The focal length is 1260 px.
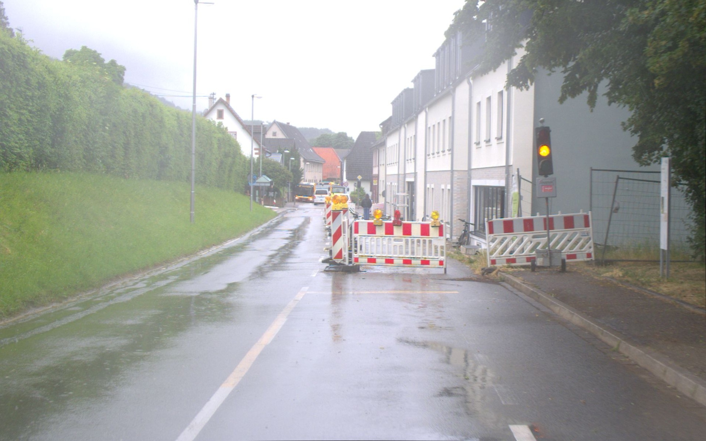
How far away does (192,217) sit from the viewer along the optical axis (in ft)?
136

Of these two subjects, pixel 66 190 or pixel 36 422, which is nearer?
pixel 36 422

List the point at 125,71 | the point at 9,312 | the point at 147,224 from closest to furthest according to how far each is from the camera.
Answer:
1. the point at 9,312
2. the point at 147,224
3. the point at 125,71

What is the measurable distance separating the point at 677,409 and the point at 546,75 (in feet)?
61.6

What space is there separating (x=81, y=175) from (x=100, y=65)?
8.27m

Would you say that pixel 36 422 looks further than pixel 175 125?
No

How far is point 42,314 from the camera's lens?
1782 centimetres

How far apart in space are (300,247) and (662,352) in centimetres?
1591

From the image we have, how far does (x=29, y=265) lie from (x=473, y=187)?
29730 mm

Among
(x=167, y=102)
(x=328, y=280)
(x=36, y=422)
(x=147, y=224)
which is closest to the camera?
(x=36, y=422)

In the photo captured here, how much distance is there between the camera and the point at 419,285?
26331 millimetres

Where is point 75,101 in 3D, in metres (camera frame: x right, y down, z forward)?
(-7.85, -3.26, 35.94)

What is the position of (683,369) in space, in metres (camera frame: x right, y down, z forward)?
(2.73, 1.25, 10.34)

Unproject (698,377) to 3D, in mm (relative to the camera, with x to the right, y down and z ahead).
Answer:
(2724, 1257, 9876)

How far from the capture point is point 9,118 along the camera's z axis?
30.1 m

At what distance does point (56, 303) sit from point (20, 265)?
44.1 inches

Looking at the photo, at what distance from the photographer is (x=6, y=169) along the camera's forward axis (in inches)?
1126

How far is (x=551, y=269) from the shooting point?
78.0 feet

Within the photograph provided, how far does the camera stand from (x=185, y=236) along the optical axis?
117 ft

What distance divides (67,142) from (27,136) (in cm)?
471

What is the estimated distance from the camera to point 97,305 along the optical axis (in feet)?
71.3

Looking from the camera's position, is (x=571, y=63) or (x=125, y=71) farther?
(x=125, y=71)

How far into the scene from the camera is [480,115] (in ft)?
156
